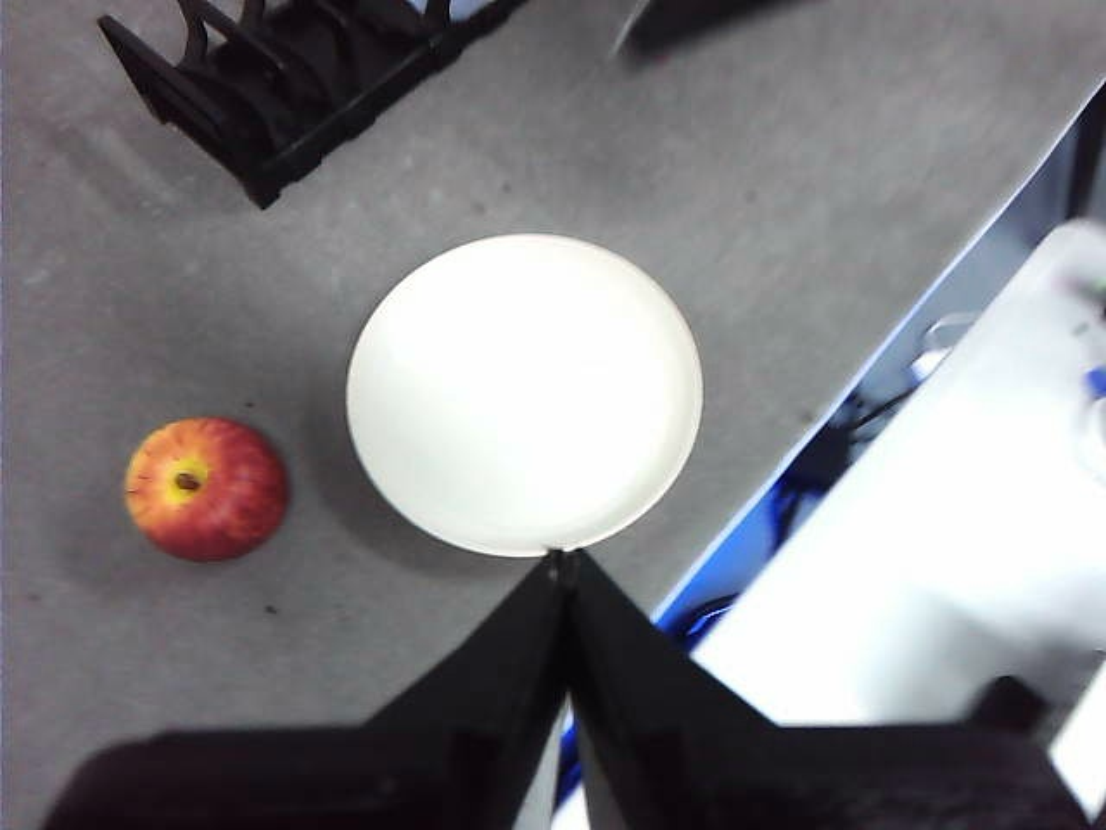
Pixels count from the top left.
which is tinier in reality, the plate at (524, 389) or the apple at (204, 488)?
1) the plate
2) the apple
2

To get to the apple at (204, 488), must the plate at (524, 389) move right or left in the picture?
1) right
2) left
2

